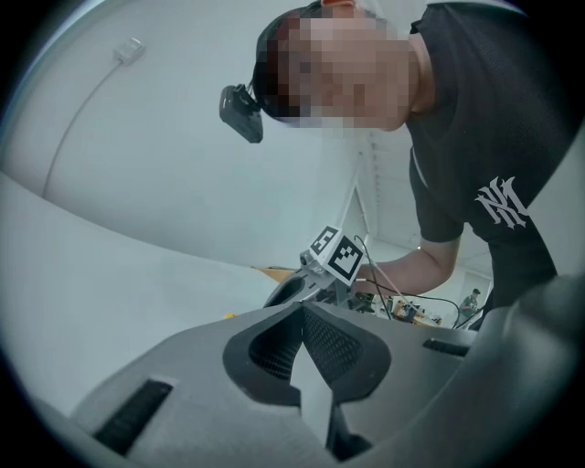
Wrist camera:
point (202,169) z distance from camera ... 0.437 metres
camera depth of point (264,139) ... 0.594 metres
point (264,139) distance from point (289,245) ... 0.676 metres
